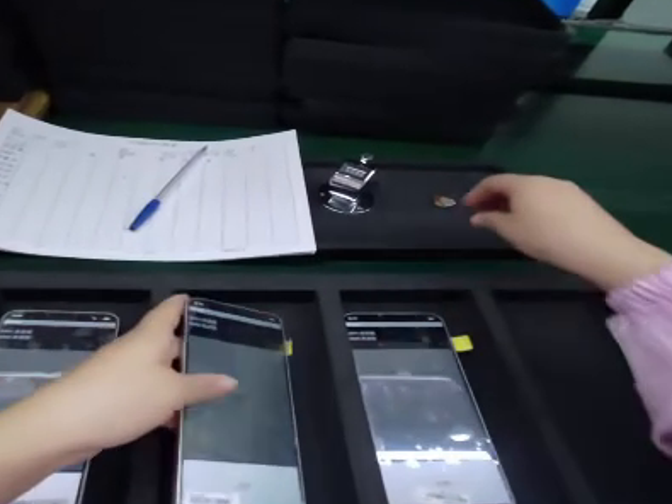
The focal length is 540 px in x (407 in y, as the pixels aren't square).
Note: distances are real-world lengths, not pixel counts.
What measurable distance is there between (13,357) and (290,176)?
29.9cm

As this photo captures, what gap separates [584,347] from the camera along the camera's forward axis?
40.0 centimetres

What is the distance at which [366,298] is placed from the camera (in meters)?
0.408

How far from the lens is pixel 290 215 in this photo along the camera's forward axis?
455 mm

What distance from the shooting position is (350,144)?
0.627 metres

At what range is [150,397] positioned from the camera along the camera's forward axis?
0.244m

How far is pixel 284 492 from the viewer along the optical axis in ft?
0.966

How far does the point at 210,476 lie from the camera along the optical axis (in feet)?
0.898

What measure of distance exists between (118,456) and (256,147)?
0.385 metres

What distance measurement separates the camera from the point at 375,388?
0.360m

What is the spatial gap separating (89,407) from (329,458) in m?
0.147

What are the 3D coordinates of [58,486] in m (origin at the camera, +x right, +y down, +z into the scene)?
(-0.146, 0.162, 0.273)

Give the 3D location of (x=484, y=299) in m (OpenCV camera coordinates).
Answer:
(0.107, 0.045, 0.426)

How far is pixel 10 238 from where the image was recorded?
15.17 inches

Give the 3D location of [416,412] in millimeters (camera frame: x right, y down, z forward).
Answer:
(48, 131, 354)
